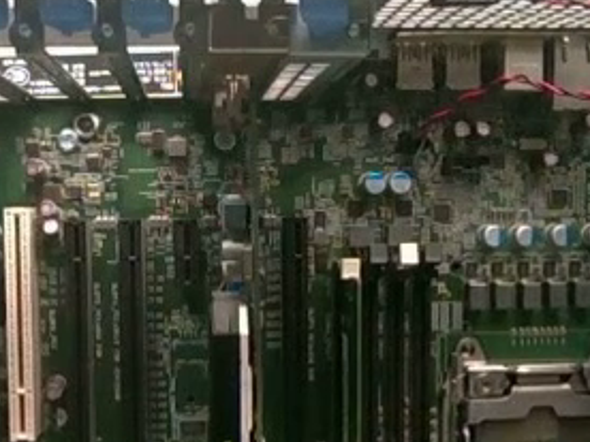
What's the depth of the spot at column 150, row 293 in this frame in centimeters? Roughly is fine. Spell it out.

Thirty-two centimetres

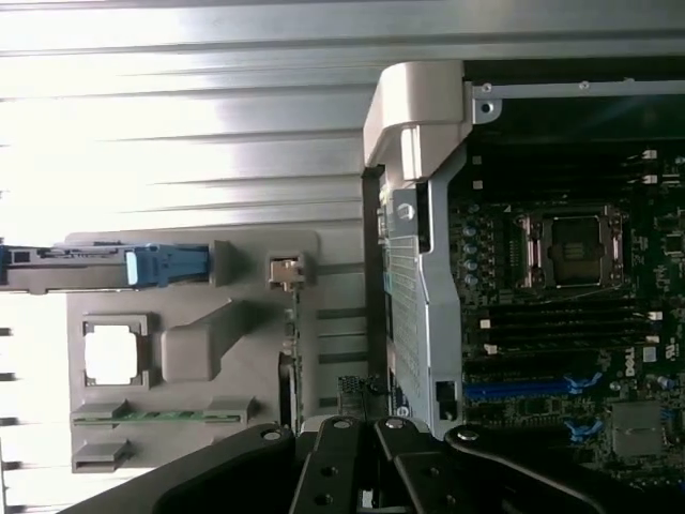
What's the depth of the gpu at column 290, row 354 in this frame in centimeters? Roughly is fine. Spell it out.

Thirty centimetres

